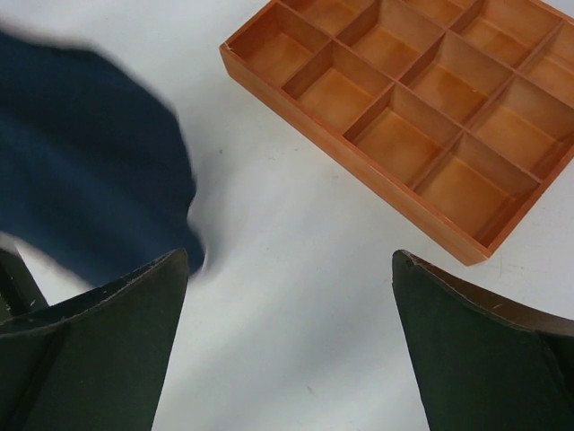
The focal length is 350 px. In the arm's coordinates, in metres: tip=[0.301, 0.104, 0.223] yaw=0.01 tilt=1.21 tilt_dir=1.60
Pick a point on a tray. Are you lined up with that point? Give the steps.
Tray: pixel (337, 60)
Going straight down, the gripper lands at: (304, 301)
Offset right in the image ≈ 0.043 m
Offset up in the image ≈ 0.265 m
Image right, in the arm's axes = (cos(yaw), sin(yaw)) = (cos(0.01), sin(0.01)) = (1.000, 0.010)
Image up, in the arm's axes = (-sin(yaw), cos(yaw)) = (-0.010, 1.000)
Move = offset right × image right + offset up × image up = 0.043 × (1.000, 0.010) + 0.265 × (-0.010, 1.000) = (0.040, 0.265) m
Goal = tip + move = (0.301, 0.104) + (0.040, 0.265) = (0.341, 0.369) m
Length of the move = √(0.040² + 0.265²) = 0.268 m
Lined up (within 0.02 m)? 0.268 ≥ 0.02, so no
